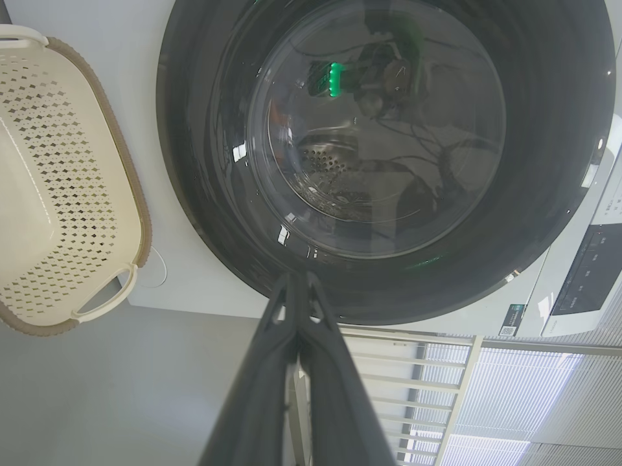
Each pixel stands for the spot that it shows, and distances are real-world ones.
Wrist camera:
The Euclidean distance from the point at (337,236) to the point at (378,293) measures 3.6 in.
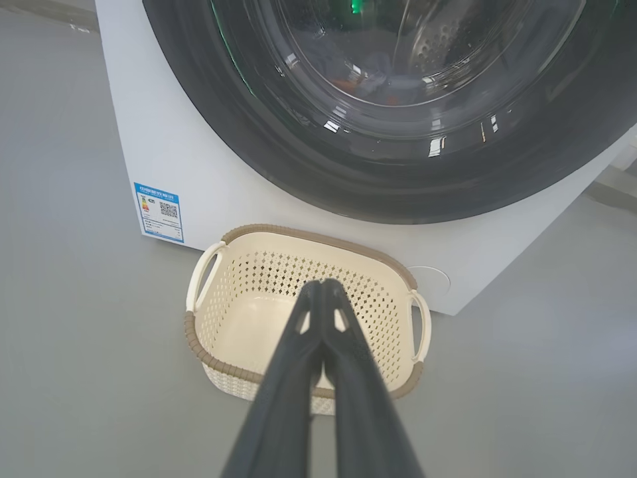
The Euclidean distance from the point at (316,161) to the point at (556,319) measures 24.8 in.
